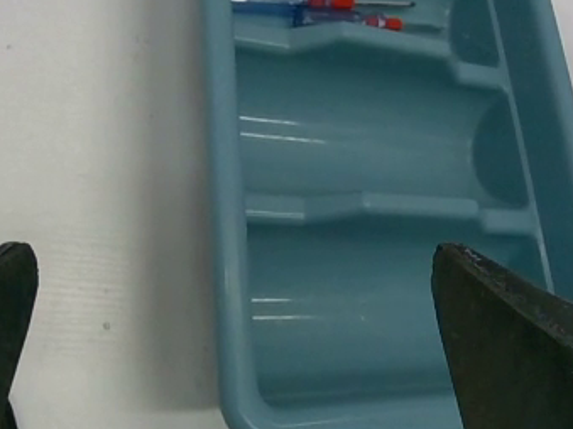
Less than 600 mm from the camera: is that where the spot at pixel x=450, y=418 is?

yes

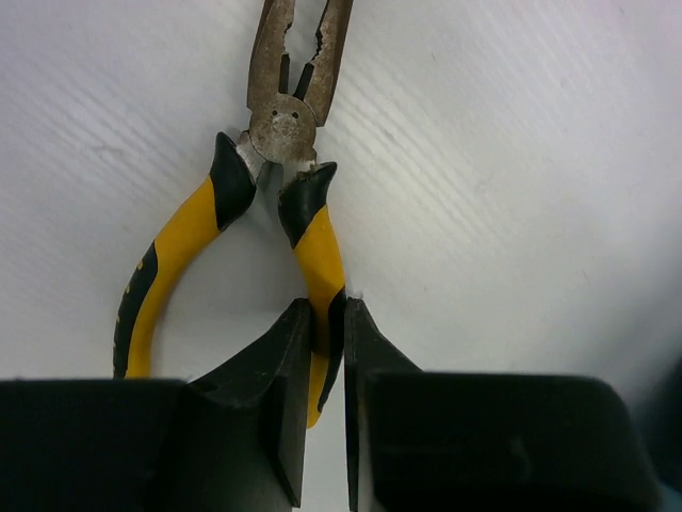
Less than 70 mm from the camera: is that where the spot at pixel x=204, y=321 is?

no

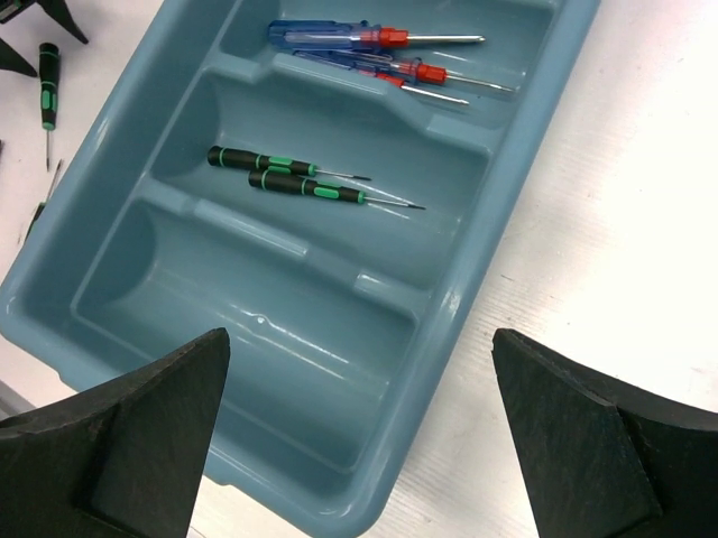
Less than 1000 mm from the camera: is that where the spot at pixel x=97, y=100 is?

yes

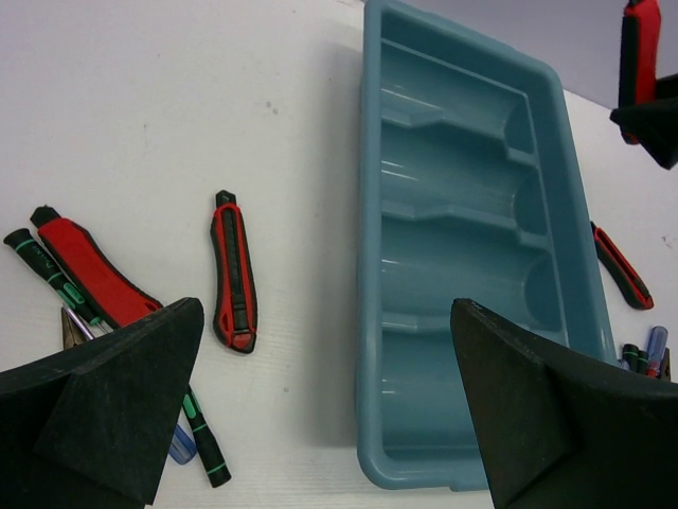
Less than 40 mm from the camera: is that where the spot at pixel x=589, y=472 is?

no

